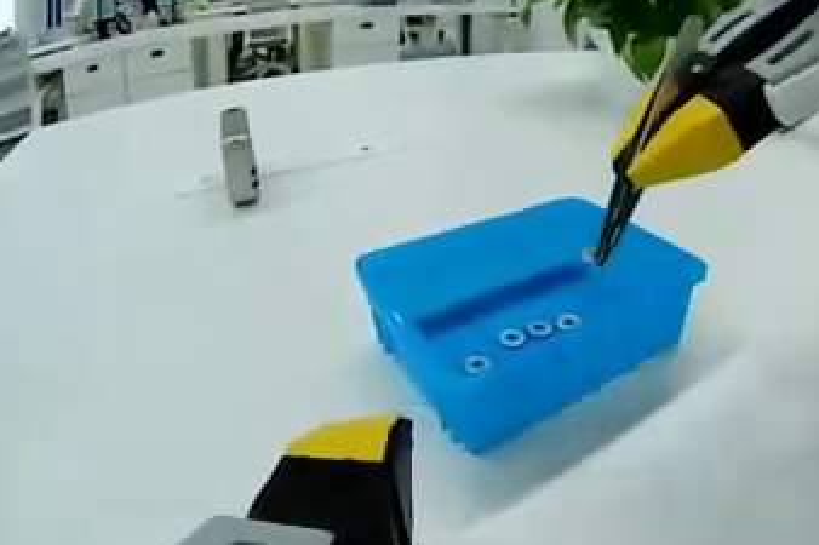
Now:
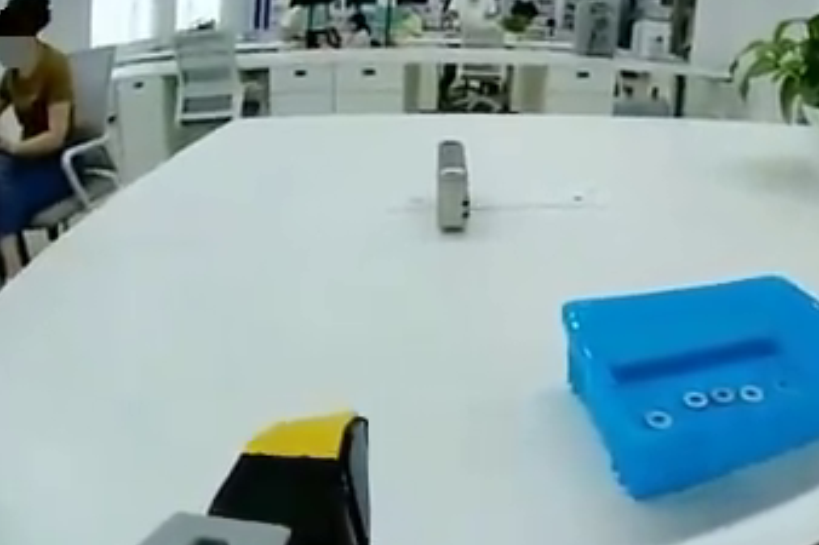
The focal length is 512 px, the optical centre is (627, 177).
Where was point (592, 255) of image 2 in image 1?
[385, 205]
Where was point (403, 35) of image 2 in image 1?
[189, 9]
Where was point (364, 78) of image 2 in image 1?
[153, 61]
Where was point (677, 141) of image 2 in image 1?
[462, 78]
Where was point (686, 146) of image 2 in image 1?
[472, 81]
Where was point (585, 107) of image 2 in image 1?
[370, 58]
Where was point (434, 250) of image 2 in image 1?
[227, 228]
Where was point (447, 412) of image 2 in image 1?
[266, 401]
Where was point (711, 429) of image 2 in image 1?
[535, 366]
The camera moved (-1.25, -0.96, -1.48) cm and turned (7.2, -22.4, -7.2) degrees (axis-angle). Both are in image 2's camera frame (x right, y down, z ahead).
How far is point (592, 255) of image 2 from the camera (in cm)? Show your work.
Same point in image 1: (385, 205)
Lens distortion: too large to triangulate
Depth by eye ≈ 48.2 cm
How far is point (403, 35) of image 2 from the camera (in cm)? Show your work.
Same point in image 1: (189, 9)
Lens distortion: too large to triangulate
Depth by eye ≈ 470.8 cm
